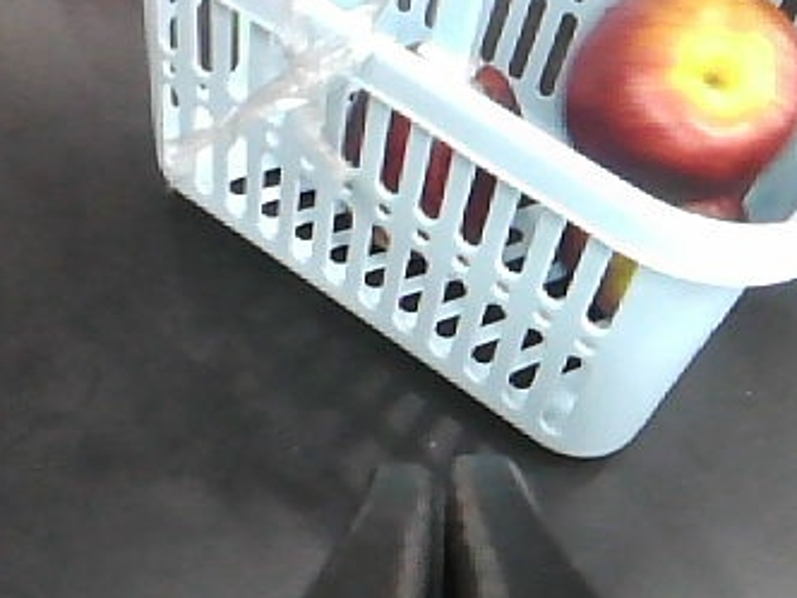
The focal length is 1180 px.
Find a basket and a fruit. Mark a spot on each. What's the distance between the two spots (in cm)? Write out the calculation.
Basket: pixel (474, 246), depth ~ 42.1 cm
Fruit: pixel (692, 73), depth ~ 39.8 cm
Gap across the image ~ 9.3 cm
Depth gap = 42.1 - 39.8 = 2.3 cm
Total distance = sqrt(gap across the image**2 + depth gap**2) = sqrt(9.3**2 + 2.3**2) = 9.6 cm
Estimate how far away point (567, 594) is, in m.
0.089
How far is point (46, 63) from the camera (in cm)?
53.4
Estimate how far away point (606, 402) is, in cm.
40.2
